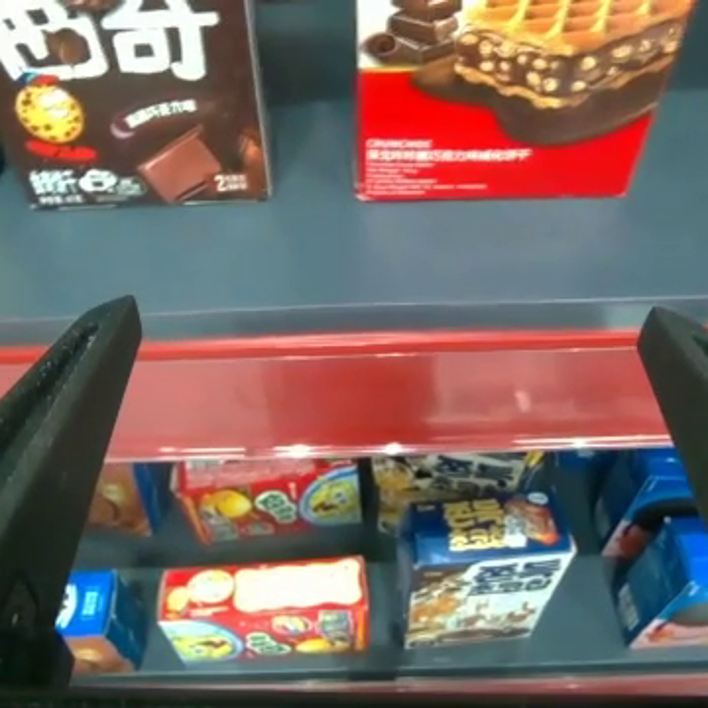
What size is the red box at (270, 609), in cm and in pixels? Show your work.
Actual span ≈ 15.3 cm
Edge pixels: (160, 617), (366, 603)
Apparent span = sqrt((366 - 160)^2 + (617 - 603)^2) = 206 px
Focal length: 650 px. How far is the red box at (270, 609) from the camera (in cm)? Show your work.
Distance = focal length * actual span / apparent span = 650 * 15.3 / 206 = 48.3 cm
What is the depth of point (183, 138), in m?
0.225
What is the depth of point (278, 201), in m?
0.248
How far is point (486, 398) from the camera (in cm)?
21.0
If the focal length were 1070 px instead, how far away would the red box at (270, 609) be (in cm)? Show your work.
Distance = focal length * actual span / apparent span = 1070 * 15.3 / 206 = 79.5 cm
